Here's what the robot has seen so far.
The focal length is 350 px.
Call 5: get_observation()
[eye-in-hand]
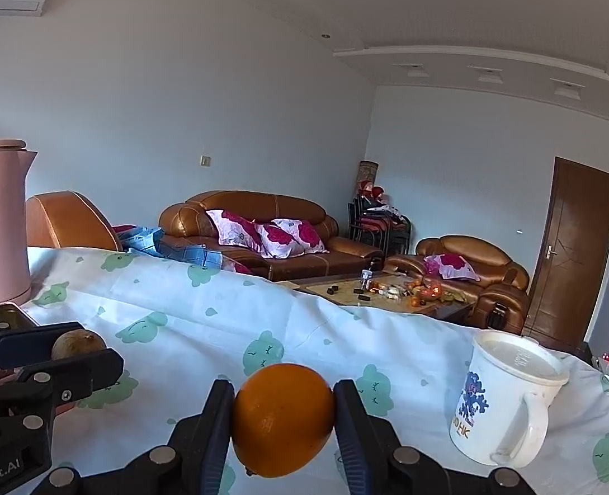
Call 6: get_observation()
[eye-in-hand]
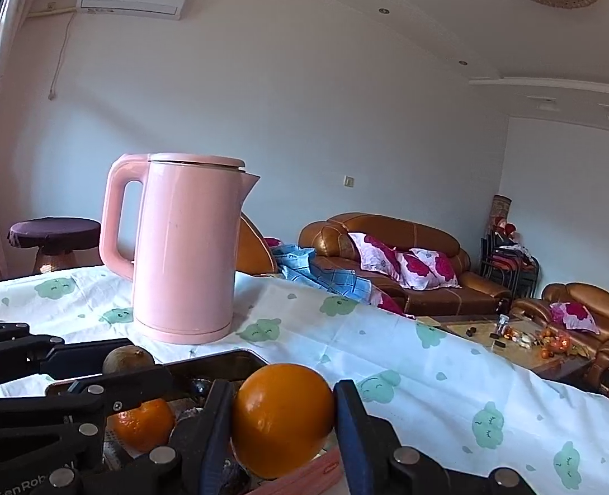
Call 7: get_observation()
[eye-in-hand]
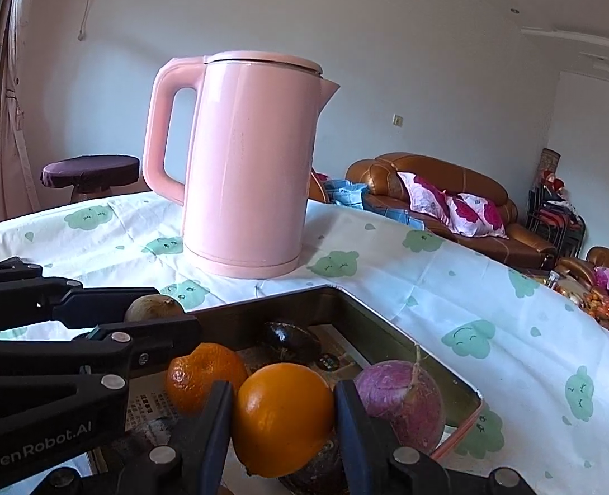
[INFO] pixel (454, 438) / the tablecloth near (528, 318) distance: 24 cm
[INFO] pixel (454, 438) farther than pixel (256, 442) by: 5 cm
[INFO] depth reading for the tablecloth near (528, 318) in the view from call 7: 31 cm
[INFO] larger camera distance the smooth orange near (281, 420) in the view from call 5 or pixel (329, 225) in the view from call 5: pixel (329, 225) in the view from call 5
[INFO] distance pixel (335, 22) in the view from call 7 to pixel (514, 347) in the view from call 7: 270 cm
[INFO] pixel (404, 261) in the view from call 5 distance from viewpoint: 338 cm
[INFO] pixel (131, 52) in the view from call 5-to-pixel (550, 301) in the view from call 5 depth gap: 107 cm
